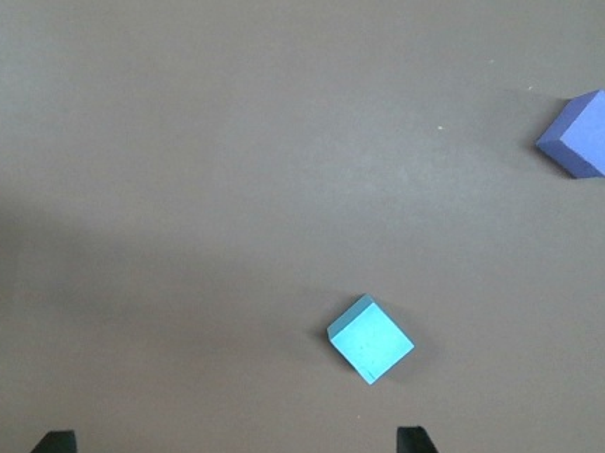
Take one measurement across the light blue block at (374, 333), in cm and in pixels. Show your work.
Physical span ≈ 6.0 cm
Edge pixels: (346, 359), (391, 318)
Span in the image = √((391 − 346)² + (359 − 318)²) = 61 px
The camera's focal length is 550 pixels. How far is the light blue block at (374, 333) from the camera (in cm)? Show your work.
Distance = focal length × physical span / span in the image = 550 × 6.0 / 61 = 54.1 cm
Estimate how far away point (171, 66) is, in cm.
58.8
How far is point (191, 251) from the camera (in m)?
0.601
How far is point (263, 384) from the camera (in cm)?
60.7
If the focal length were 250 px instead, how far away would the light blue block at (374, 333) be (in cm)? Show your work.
Distance = focal length × physical span / span in the image = 250 × 6.0 / 61 = 24.6 cm
